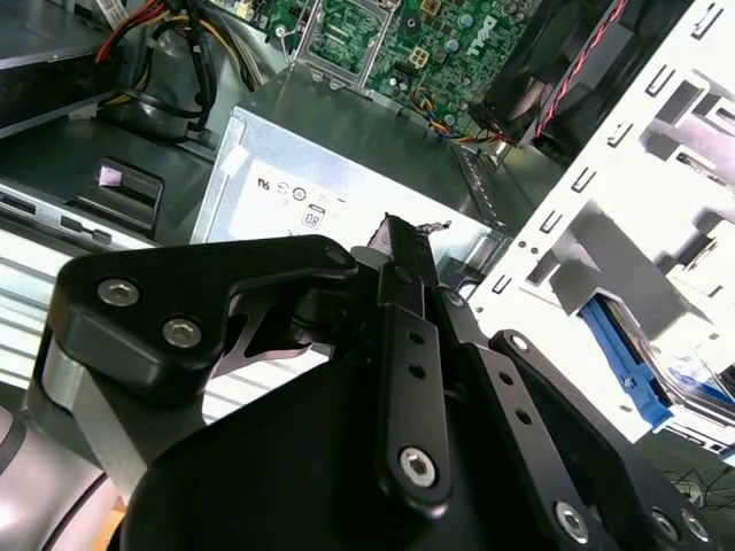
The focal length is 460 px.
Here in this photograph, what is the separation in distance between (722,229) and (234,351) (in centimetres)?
41.9

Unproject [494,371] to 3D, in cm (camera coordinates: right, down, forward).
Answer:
(2.6, 2.0, 9.3)

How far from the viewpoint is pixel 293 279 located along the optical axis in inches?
3.96

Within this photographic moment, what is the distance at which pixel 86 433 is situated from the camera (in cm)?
7.5

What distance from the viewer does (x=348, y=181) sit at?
0.689 feet

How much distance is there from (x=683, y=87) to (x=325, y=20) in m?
0.24

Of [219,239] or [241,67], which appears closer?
[219,239]

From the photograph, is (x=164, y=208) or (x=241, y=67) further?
(x=241, y=67)

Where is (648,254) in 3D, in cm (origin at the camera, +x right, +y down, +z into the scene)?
(24.6, -1.6, 39.3)

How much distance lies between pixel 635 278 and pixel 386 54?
229 mm

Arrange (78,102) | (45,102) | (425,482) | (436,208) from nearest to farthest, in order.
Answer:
(425,482)
(436,208)
(45,102)
(78,102)

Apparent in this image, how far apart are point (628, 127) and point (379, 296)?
13.7cm

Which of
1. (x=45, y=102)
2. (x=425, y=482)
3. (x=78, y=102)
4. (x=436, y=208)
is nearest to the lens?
(x=425, y=482)

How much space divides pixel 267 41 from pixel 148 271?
0.28 meters

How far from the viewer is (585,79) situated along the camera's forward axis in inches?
7.14

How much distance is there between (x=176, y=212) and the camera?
0.909 feet

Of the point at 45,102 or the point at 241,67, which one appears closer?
the point at 45,102

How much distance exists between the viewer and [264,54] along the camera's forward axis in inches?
12.58

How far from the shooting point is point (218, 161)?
0.21 m

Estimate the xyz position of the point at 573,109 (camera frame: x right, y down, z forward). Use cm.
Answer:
(8.8, -7.0, 19.2)

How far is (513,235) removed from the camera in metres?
0.21

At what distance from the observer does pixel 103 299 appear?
0.235 ft

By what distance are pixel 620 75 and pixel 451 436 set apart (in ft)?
0.55
